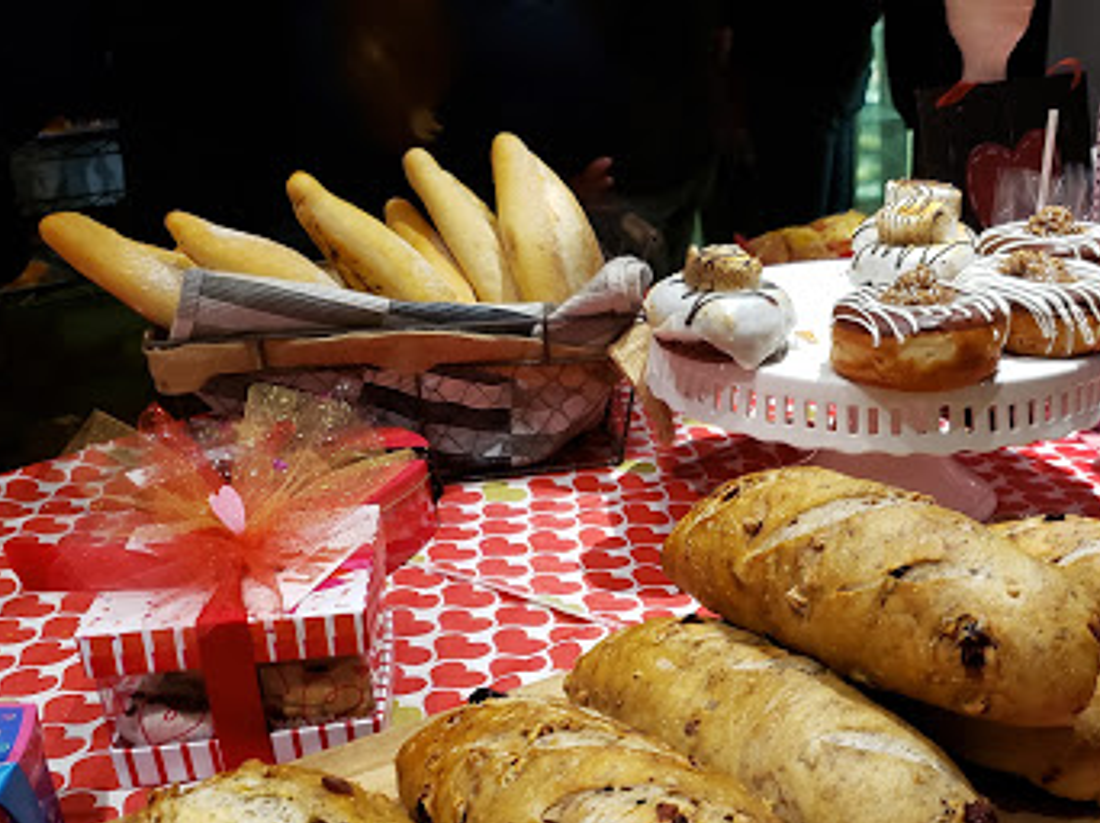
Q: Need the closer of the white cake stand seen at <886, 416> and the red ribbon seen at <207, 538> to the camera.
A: The red ribbon.
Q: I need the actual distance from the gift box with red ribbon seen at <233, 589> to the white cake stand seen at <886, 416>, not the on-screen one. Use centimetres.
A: Roughly 40.9cm.
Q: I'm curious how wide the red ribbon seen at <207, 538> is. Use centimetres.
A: Roughly 18.4cm.
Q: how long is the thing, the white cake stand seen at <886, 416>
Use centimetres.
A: Roughly 27.9cm.
